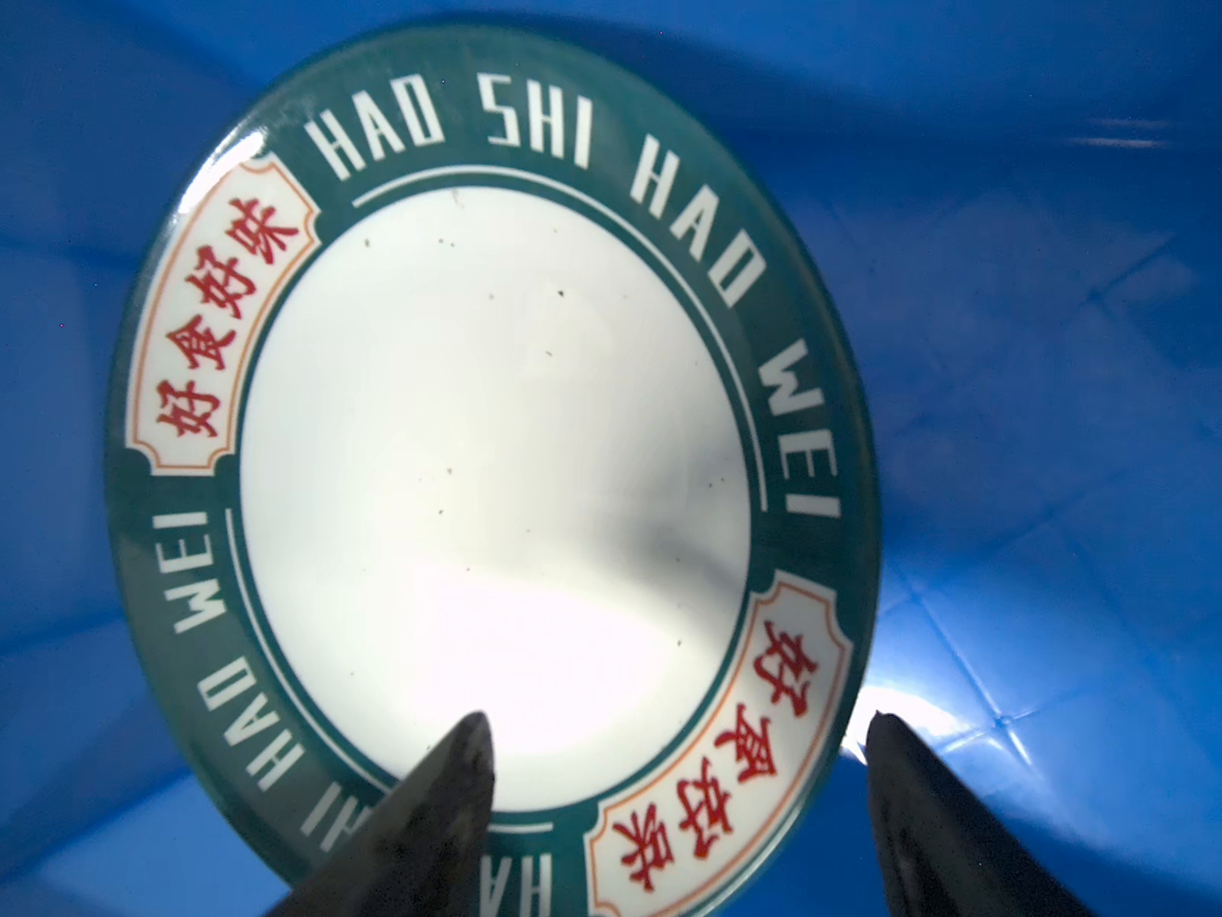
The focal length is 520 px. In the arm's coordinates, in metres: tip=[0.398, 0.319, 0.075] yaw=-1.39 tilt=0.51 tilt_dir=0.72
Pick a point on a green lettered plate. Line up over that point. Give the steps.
Green lettered plate: pixel (492, 478)
Spot straight below the gripper: (704, 686)
Offset right in the picture: about -0.056 m
Offset up in the picture: about 0.042 m
Picture right, in the arm's axes = (cos(yaw), sin(yaw)) = (cos(-1.39), sin(-1.39)) = (0.180, -0.984)
Picture up, in the arm's axes = (-sin(yaw), cos(yaw)) = (0.984, 0.180)
Move = offset right * picture right + offset up * picture up = -0.056 * (0.180, -0.984) + 0.042 * (0.984, 0.180) = (0.031, 0.063) m
New position = tip + move = (0.398, 0.319) + (0.031, 0.063) = (0.429, 0.382) m
Length of the move = sqrt(0.031^2 + 0.063^2) = 0.070 m
Lined up before the move (within 0.02 m)? 0.070 >= 0.02, so no
